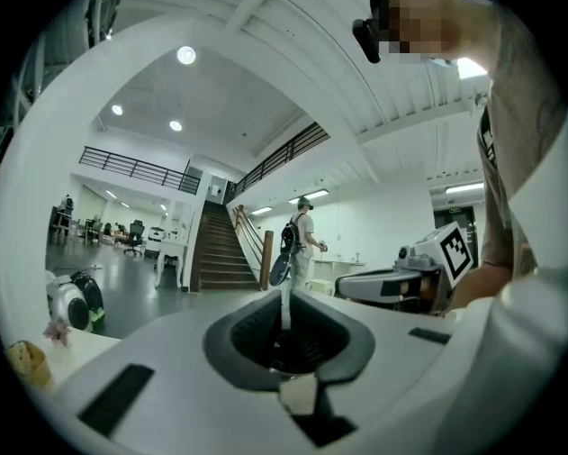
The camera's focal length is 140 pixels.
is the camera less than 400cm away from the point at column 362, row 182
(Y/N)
Y.

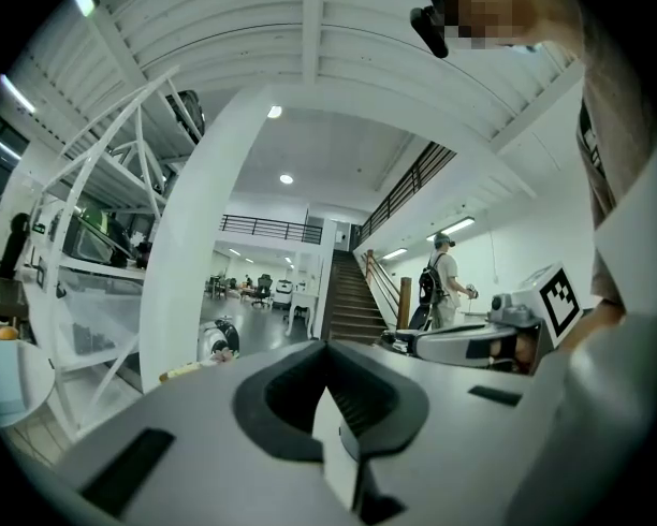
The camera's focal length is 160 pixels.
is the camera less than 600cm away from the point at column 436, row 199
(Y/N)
Y.

